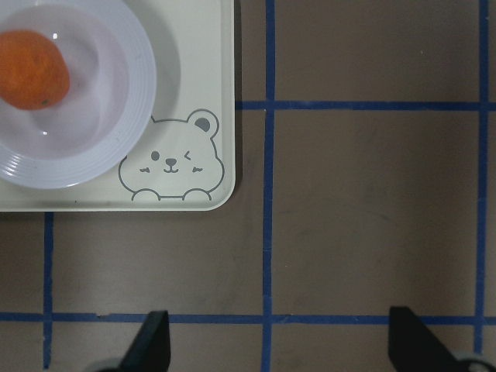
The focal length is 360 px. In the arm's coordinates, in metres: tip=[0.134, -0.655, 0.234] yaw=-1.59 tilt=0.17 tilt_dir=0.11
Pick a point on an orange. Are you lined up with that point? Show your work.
Orange: at (35, 81)
Going straight down, the gripper lands at: (266, 250)
Error right in the image ≈ -0.218 m
Error up in the image ≈ 0.173 m
Image right, in the arm's axes = (cos(yaw), sin(yaw)) = (cos(-1.59), sin(-1.59)) = (-0.019, -1.000)
Image up, in the arm's axes = (-sin(yaw), cos(yaw)) = (1.000, -0.019)
Move = error right × image right + error up × image up = -0.218 × (-0.019, -1.000) + 0.173 × (1.000, -0.019) = (0.177, 0.215) m
Goal = tip + move = (0.134, -0.655) + (0.177, 0.215) = (0.311, -0.440) m
Length of the move = √(0.177² + 0.215²) = 0.278 m
Lined up (within 0.02 m)? 0.278 ≥ 0.02, so no
